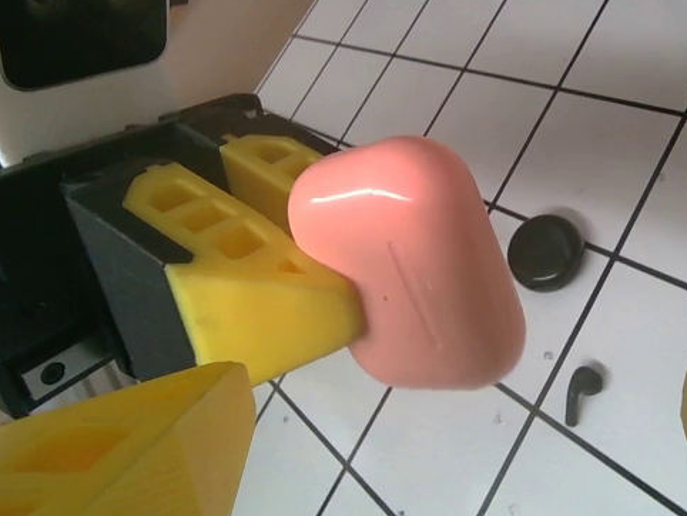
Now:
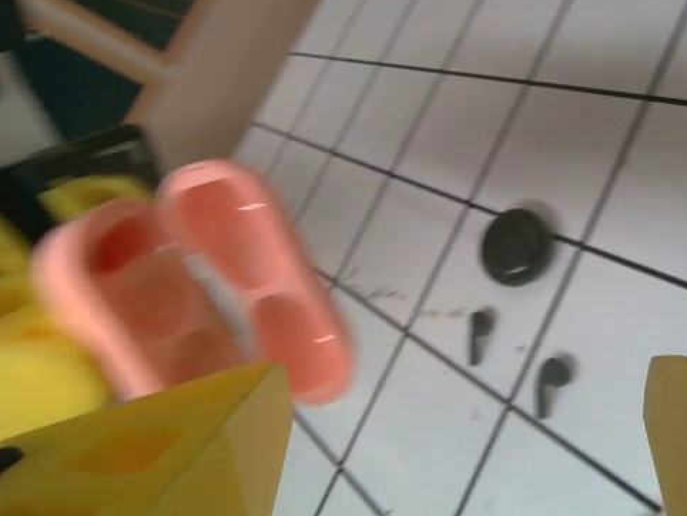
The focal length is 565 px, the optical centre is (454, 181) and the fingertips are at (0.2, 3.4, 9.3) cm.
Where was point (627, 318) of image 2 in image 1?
[663, 331]
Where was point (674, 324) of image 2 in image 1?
out of view
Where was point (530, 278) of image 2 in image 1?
[560, 285]
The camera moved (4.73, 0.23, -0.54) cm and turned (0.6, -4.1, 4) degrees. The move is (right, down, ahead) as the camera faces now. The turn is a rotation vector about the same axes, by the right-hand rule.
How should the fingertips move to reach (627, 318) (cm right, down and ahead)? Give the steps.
Same point in image 1: (663, 331)
Lens distortion: small
Without the rotation = (663, 331) rotated by (-0.6, 4.1, -4) degrees = (722, 325)
Parallax in x = 722 − 627 = 95 px
Pixels from centre = 722 − 454 = 268 px
Depth = (focal length × move right − pixels from centre × move ahead) / parallax = (565 × 4.73 − 268 × (-0.54)) / 95 = (2672.45 − (-144.72)) / 95 = 2817.17 / 95 = 29.7 cm
Right of the camera = (x − centre x) × depth / focal length = (627 − 454) × 29.7 / 565 = 9.1 cm
Down from the camera = (y − centre y) × depth / focal length = (318 − 181) × 29.7 / 565 = 7.2 cm
Offset = (right, down, depth) − fingertips = (9.1, 7.2, 29.7) − (0.2, 3.4, 9.3) = (8.9, 3.8, 20.4) cm
Between the fingers? no
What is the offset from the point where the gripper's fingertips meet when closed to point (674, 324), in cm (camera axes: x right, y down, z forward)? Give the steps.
Same point in image 1: out of view, so can't triangulate
Depth ≈ 28.0 cm
Right of the camera = (x − centre x) × depth / focal length = (674 − 454) × 28.0 / 565 = 10.9 cm
Down from the camera = (y − centre y) × depth / focal length = (324 − 181) × 28.0 / 565 = 7.1 cm
Offset = (right, down, depth) − fingertips = (10.9, 7.1, 28.0) − (0.2, 3.4, 9.3) = (10.7, 3.7, 18.7) cm
Between the fingers? no
